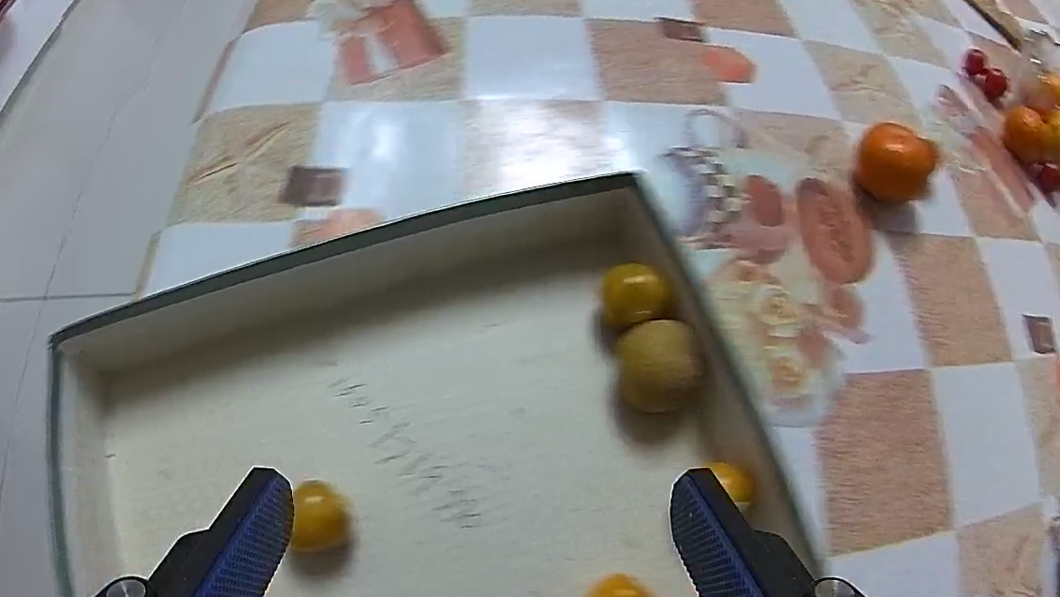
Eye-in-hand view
If you widened the canvas to add room next to the dark yellow fruit at x=634, y=293 on the side away from the orange at x=893, y=160, which edge would you extend, left or right? left
Looking at a transparency of this image from the side where it reads correctly, is the shallow pale tray at x=328, y=265 to the left or right? left
A robot computes the horizontal offset from the orange at x=893, y=160 to the dark yellow fruit at x=634, y=293 in image pixels, with x increasing rightward. Is that offset positive or negative? negative
